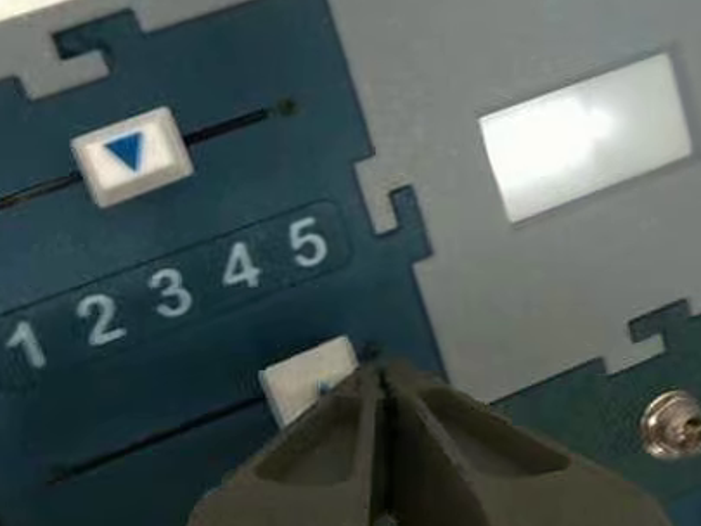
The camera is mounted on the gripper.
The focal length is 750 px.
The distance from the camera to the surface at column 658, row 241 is 18 cm.
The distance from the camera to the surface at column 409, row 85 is 16 cm.
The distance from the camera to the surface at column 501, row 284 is 17 cm.
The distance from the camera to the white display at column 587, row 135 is 17 cm.
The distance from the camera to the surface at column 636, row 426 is 18 cm.
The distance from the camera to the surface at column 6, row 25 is 14 cm.
